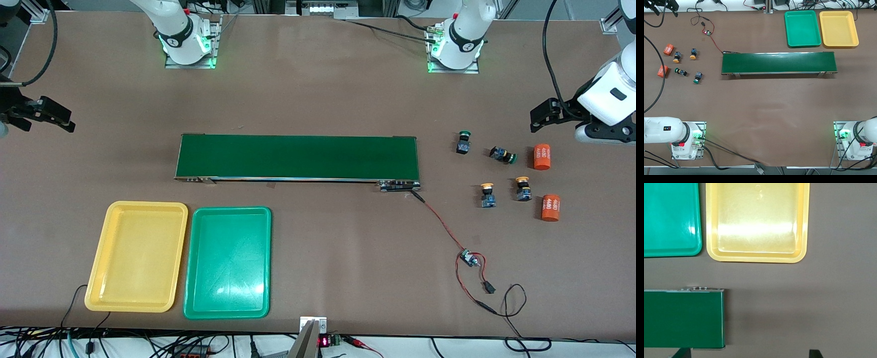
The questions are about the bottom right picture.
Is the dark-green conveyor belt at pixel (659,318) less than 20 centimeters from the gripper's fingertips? no
